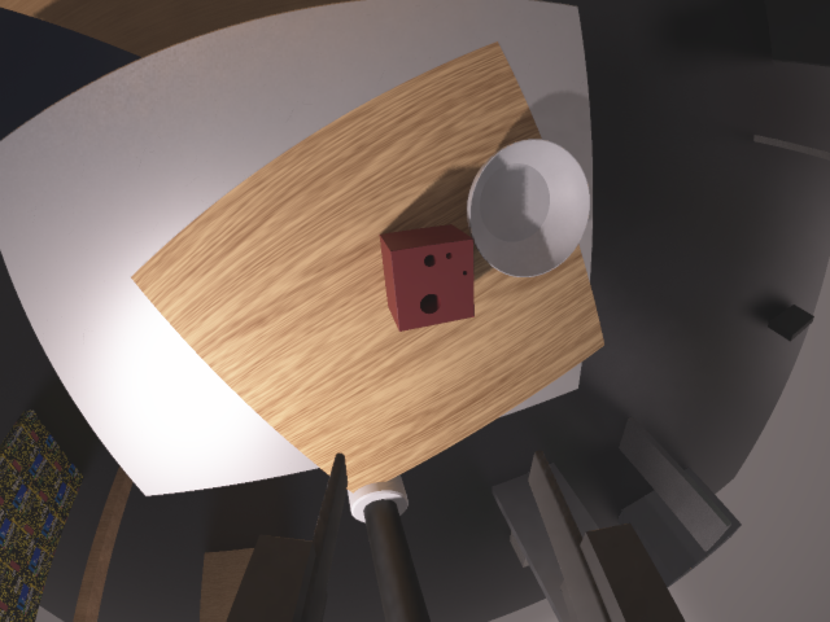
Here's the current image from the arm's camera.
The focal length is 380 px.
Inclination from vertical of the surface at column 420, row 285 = 90 degrees
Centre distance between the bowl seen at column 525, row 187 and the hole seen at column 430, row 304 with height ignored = 5.4 inches
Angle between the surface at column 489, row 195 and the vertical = 89 degrees
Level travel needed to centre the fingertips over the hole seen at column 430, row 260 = 2.4 inches
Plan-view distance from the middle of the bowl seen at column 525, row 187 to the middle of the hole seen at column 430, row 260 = 4.6 inches
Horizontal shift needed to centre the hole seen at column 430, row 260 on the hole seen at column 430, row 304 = 1.6 inches
